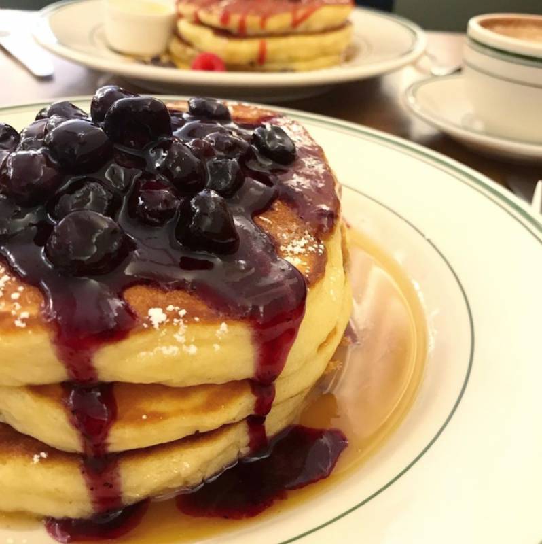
1. How long is the pancake at (265,45)? In millimetres, please. Number only.
118
2. How far back from the lens is the pancake at (265,45)? In millimetres, please. Number only.
633
